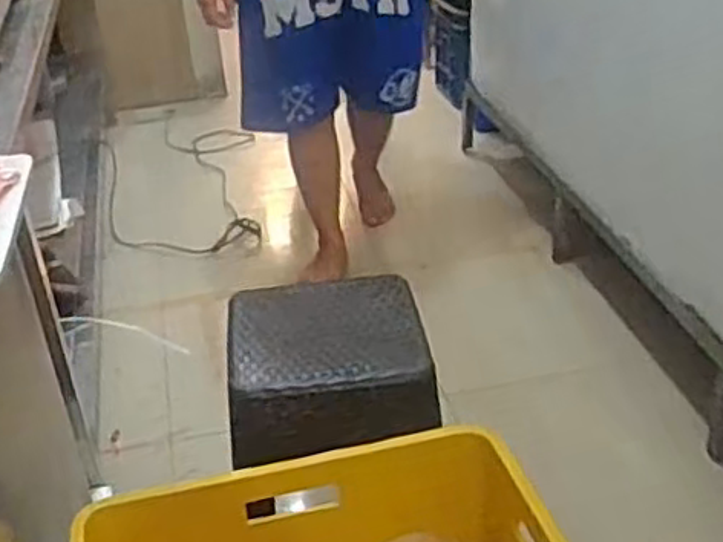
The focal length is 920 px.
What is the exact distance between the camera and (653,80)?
194.8 centimetres

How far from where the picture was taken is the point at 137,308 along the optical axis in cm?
229.9

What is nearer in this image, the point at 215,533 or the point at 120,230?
the point at 215,533

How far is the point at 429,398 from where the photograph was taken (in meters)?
1.240

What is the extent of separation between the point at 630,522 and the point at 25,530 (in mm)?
1236

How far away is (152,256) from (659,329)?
1.300m

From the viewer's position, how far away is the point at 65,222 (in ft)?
7.098

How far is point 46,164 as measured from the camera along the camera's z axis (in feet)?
7.546

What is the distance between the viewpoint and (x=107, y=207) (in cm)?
265.0

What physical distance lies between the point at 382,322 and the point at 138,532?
17.00 inches

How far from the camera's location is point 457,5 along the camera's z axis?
286.0 centimetres

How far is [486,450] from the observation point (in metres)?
1.077

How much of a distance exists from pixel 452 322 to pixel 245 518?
1.359 m

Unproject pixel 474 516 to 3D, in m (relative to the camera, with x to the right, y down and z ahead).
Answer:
(0.133, 0.291, 1.085)

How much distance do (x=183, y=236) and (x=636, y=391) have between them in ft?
4.187

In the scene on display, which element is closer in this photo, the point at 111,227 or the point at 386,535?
the point at 386,535

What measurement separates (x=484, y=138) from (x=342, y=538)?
2.017m

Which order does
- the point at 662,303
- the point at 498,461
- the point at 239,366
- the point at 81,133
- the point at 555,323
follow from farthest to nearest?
the point at 81,133 > the point at 555,323 > the point at 662,303 > the point at 239,366 > the point at 498,461

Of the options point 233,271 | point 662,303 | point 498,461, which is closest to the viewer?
point 498,461

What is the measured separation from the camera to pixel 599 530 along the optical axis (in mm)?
1922

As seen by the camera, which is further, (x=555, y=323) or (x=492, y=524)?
(x=555, y=323)

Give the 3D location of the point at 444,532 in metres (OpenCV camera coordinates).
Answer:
(0.099, 0.311, 1.085)

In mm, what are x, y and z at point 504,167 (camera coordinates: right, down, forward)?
(422, -302, 2819)
